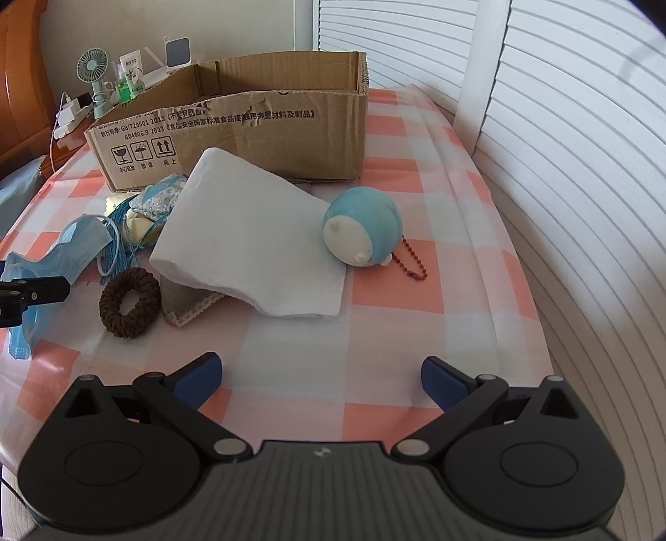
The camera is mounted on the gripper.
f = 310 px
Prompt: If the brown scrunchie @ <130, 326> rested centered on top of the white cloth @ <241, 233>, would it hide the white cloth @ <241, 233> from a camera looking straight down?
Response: No

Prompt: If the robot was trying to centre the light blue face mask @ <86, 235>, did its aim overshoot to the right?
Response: Yes

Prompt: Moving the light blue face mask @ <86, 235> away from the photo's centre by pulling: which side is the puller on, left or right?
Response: Left

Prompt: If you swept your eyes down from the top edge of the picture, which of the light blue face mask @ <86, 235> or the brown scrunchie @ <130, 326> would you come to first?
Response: The light blue face mask

